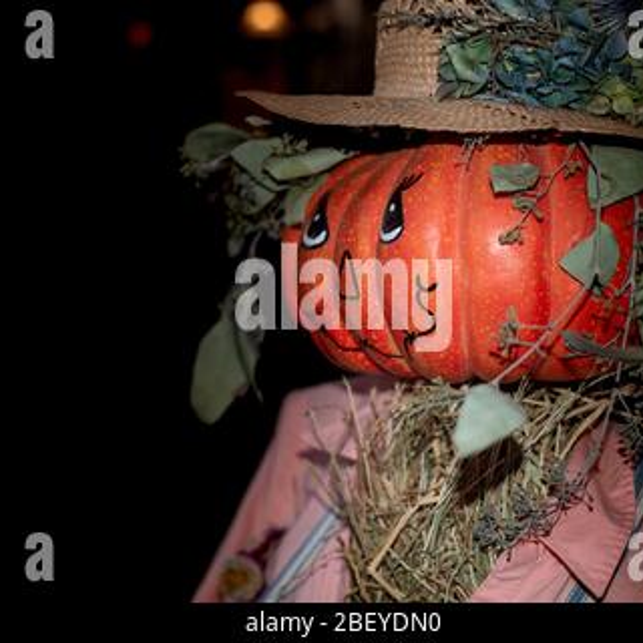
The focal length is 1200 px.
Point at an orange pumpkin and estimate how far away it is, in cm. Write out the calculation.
Pixel: (477, 252)
Edges: (292, 228), (625, 296)
Span in pixels = √((625 − 292)² + (296 − 228)²) = 340 px
Real span ≈ 24.4 cm
Depth = focal length × real span ÷ span in pixels = 1200 × 24.4 ÷ 340 = 86.1 cm
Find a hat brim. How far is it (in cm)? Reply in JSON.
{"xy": [473, 119], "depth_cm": 81.4}
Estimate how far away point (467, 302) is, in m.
0.859
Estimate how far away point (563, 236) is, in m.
0.848
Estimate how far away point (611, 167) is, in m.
0.833
